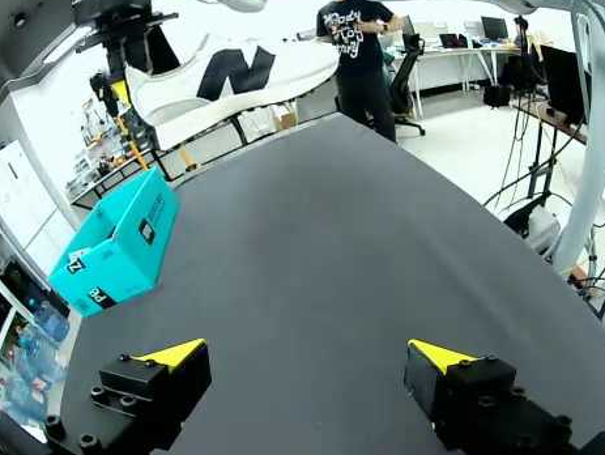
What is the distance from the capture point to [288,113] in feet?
8.51

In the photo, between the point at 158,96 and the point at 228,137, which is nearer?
the point at 158,96

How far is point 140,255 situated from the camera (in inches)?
21.39

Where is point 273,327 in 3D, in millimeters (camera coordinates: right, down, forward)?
(-43, 146, 384)

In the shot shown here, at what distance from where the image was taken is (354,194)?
58.6 centimetres

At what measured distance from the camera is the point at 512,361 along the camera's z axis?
0.739 feet

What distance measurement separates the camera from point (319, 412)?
0.875 ft

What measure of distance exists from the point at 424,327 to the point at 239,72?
392 mm

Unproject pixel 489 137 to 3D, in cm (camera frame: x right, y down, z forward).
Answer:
(175.6, -87.3, 207.9)

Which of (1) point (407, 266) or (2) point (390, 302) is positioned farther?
(1) point (407, 266)

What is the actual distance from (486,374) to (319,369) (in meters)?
0.28

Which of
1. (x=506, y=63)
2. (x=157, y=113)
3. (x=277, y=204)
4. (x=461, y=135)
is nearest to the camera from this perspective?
(x=157, y=113)

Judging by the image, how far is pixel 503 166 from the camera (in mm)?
1691

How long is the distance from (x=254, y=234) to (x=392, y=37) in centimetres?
322.7

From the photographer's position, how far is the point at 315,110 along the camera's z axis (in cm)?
315.4

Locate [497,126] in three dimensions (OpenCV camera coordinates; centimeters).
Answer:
(202.5, -109.4, 222.4)

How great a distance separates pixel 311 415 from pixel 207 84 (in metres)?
0.41

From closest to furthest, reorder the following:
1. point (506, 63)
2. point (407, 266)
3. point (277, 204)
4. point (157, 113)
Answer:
point (157, 113) < point (407, 266) < point (277, 204) < point (506, 63)

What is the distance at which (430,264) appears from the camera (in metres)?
0.38

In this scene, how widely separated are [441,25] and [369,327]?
4264 mm

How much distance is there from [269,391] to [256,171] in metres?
0.67

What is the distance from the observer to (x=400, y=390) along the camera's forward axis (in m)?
0.26

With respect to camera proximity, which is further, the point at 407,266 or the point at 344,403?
the point at 407,266
